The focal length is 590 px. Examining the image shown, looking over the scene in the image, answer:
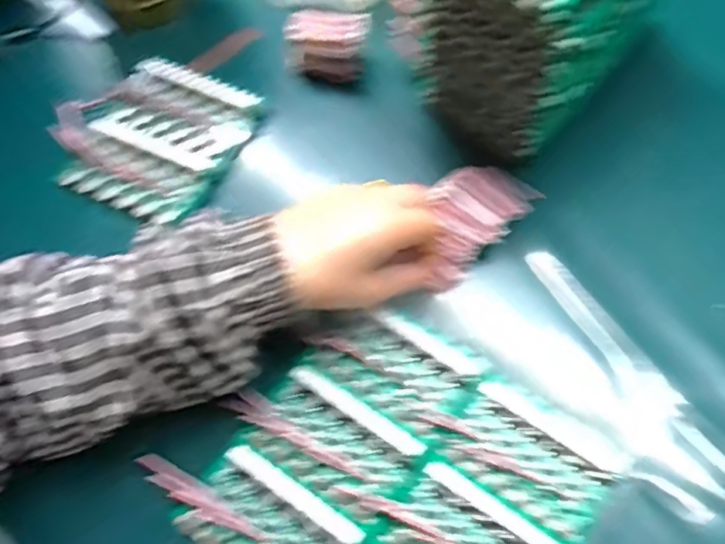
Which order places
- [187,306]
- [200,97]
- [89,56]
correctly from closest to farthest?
[187,306] → [200,97] → [89,56]

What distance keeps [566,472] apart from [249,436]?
0.202m

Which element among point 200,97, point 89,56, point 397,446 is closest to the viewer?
point 397,446

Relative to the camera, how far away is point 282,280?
337 millimetres

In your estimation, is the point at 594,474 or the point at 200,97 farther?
the point at 200,97

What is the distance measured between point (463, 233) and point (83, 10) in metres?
0.368

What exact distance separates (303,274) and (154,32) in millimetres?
322

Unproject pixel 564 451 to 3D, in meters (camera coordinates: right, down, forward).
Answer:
(0.128, 0.114, 0.349)

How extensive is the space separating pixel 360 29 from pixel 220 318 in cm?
26.4

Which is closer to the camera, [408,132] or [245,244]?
[245,244]

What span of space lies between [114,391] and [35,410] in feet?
0.127

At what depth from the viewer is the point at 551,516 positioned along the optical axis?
0.336m

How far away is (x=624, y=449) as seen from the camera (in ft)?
1.155

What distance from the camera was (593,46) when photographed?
38.2cm

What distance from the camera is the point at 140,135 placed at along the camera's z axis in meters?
0.487

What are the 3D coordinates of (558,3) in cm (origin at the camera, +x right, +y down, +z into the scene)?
(10.1, -13.6, 30.4)

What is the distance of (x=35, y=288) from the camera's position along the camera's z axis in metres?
0.343

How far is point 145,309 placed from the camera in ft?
1.074

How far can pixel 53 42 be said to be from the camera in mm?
563

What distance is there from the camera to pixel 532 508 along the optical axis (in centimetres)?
34.1

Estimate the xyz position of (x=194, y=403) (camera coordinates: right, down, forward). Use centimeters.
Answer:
(-10.0, 8.2, 37.5)

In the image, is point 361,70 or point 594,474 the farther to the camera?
point 361,70

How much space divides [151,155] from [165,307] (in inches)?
7.49
